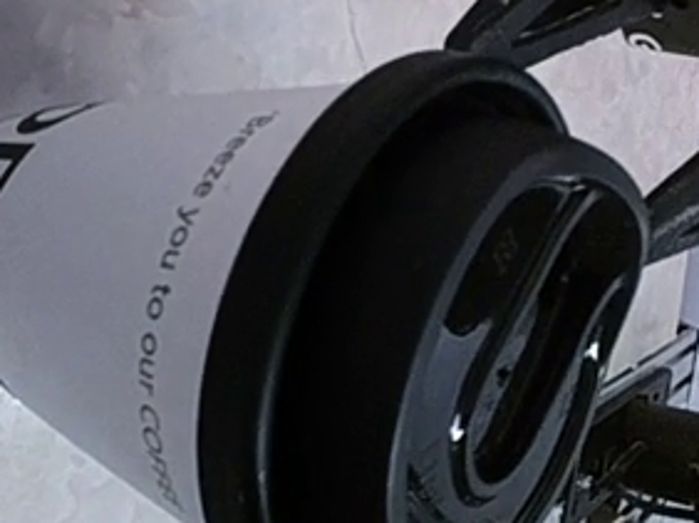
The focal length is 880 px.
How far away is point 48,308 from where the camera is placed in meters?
0.129

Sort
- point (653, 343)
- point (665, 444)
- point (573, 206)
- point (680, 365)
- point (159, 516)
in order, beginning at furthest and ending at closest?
point (680, 365) > point (653, 343) > point (665, 444) > point (159, 516) > point (573, 206)

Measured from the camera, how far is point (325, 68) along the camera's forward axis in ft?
0.890

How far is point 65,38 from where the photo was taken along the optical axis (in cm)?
19.2

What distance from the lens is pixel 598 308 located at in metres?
0.135

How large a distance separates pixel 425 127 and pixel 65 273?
58 millimetres

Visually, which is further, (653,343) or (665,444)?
(653,343)

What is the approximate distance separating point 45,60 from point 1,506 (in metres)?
0.110

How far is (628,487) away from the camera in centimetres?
55.4

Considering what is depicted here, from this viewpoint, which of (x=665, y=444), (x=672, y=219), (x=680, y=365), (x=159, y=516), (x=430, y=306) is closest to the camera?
(x=430, y=306)

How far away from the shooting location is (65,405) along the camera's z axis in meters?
0.131

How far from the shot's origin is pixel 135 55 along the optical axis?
209 millimetres

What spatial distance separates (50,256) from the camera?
0.434 ft

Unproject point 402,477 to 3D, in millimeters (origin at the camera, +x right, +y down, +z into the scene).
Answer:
(7, 25, 101)

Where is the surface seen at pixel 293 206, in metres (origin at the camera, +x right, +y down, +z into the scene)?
(-0.007, -0.006, 0.103)

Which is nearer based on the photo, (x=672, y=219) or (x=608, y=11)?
(x=672, y=219)

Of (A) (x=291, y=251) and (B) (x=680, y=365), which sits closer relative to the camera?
(A) (x=291, y=251)

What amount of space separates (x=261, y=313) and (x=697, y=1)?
160 millimetres

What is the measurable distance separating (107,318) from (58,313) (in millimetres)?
15

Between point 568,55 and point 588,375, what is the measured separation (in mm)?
317

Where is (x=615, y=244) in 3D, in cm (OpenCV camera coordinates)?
(4.1, -0.2, 13.1)

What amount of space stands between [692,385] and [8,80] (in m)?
0.731

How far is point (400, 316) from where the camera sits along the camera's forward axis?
99mm
